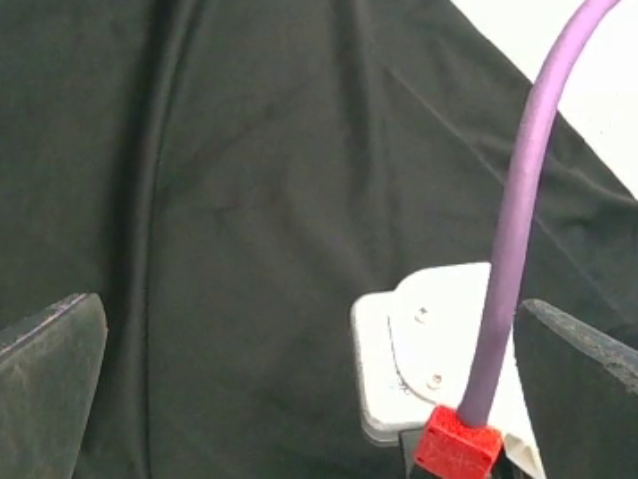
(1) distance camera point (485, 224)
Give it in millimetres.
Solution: ~424 millimetres
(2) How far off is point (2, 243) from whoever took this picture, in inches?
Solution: ~12.1 inches
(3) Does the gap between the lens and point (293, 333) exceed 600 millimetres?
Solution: No
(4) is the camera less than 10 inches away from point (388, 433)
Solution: Yes
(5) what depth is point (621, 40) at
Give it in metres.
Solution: ~0.554 metres
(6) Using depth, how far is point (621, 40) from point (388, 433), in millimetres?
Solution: ~478 millimetres
